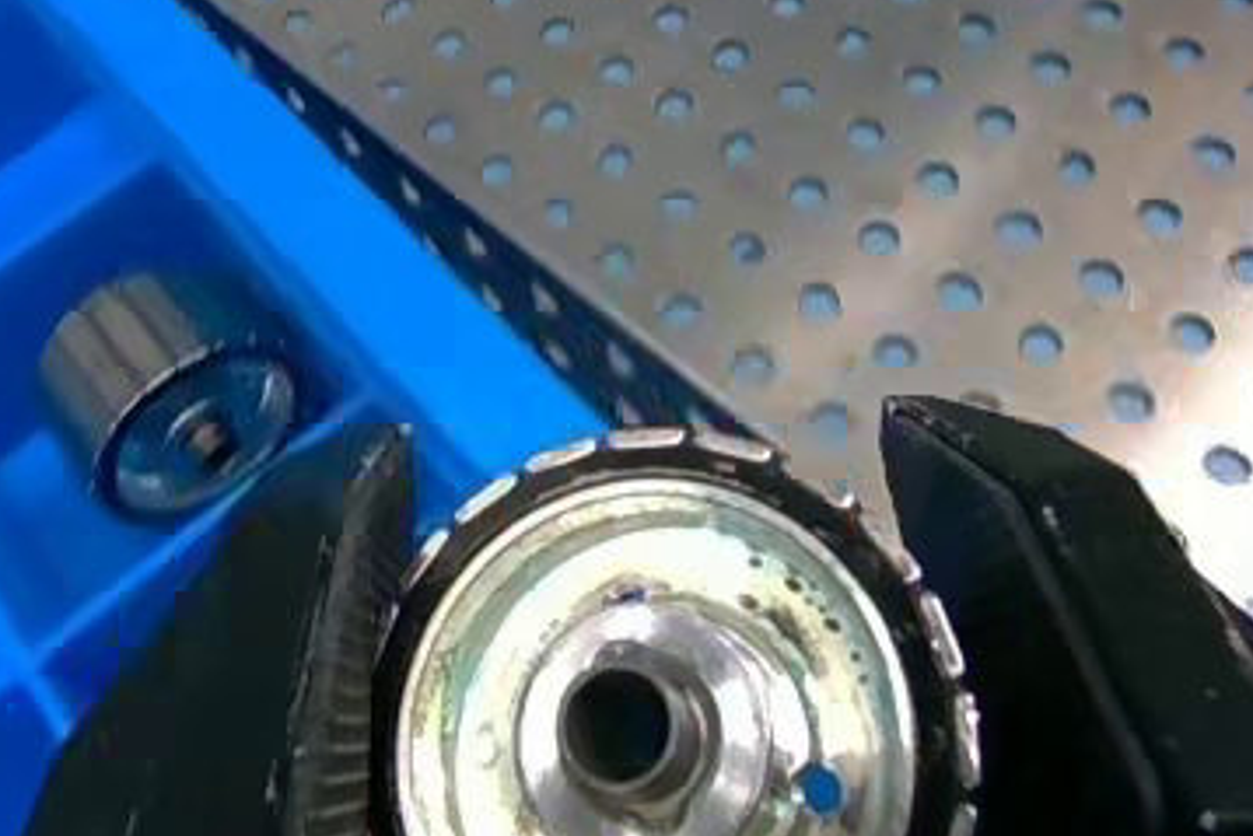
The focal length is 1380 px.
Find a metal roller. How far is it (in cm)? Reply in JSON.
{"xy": [652, 729], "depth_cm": 8.0}
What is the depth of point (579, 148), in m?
0.263
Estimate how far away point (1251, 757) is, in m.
0.065
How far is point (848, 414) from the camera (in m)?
0.221
